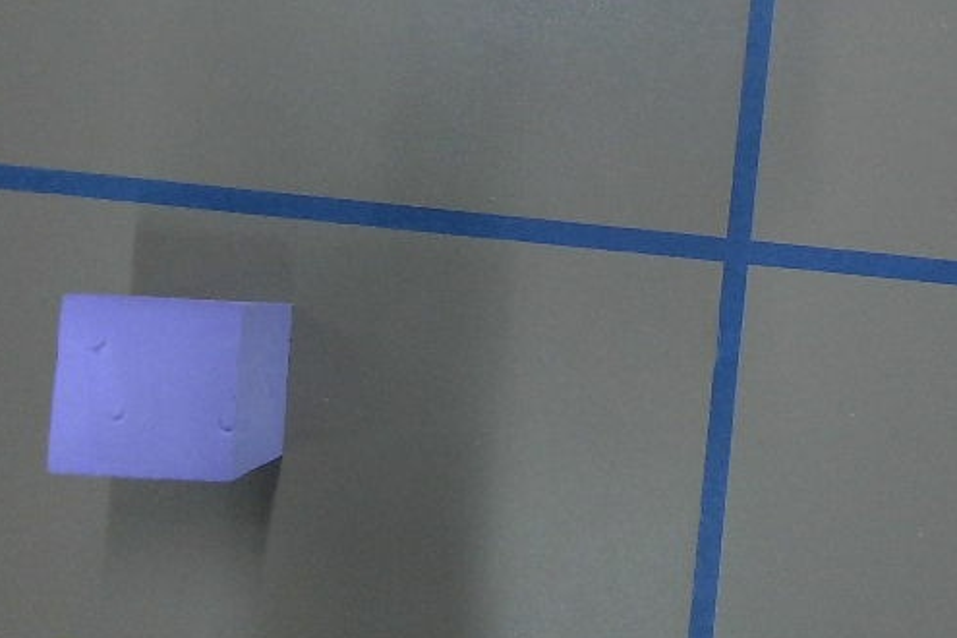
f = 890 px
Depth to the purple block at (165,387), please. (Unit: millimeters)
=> The purple block at (165,387) sits about 300 mm away.
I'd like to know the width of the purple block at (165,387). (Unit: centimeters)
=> About 8.0 cm.
